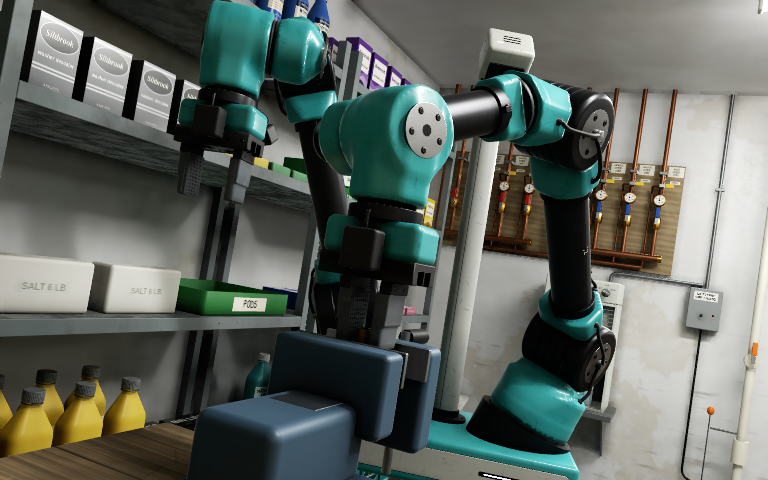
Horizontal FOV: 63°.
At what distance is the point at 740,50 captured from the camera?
2539mm

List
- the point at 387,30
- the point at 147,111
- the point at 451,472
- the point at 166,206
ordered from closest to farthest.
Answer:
the point at 451,472 → the point at 147,111 → the point at 166,206 → the point at 387,30

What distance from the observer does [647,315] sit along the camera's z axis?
10.178 ft

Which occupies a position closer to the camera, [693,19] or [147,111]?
[147,111]

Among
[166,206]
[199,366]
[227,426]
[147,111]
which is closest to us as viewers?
[227,426]

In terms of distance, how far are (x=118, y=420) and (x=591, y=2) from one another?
6.832ft

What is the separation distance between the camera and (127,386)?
136.9cm

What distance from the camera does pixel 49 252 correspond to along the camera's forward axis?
1.533 meters

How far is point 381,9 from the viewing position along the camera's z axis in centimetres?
270.2

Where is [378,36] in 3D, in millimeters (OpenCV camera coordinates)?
(-25, -939, 2920)

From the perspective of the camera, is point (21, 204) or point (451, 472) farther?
point (21, 204)

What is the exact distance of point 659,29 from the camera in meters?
2.467

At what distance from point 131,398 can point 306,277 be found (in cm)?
62.4

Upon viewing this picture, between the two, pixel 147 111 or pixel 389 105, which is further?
pixel 147 111

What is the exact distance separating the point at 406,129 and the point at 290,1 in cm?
130.8

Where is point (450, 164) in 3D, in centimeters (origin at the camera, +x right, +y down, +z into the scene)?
(30.0, -34.0, 285.1)

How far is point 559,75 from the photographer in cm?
316.1

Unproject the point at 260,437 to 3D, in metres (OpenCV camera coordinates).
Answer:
(-0.080, 0.127, 0.408)

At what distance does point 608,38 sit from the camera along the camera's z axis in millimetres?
2627

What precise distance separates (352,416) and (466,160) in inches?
123.40

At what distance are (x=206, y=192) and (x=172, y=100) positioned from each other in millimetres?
668

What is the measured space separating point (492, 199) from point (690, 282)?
1067 mm

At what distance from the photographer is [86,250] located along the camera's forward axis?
1628mm
